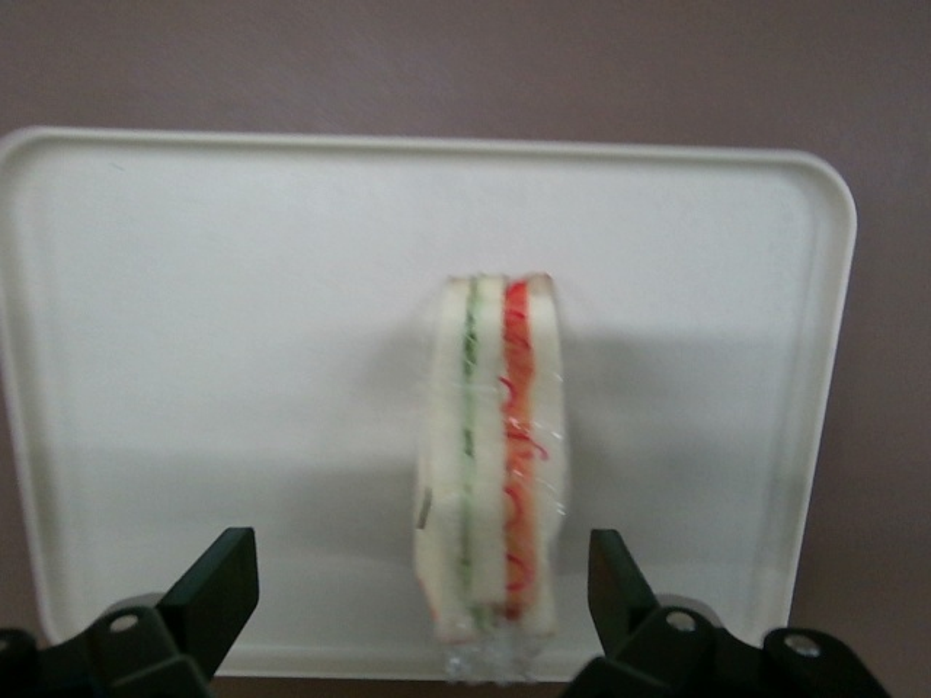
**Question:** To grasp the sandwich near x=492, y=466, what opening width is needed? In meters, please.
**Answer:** Roughly 0.056 m.

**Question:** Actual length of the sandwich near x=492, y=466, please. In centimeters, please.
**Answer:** Around 14.5 cm, longest side.

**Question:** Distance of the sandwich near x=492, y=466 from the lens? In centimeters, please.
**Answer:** Looks like 20.3 cm.

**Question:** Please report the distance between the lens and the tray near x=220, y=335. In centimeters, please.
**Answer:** 26.1 cm from the camera.

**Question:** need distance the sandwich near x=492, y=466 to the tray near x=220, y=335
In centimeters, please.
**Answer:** 14.5 cm

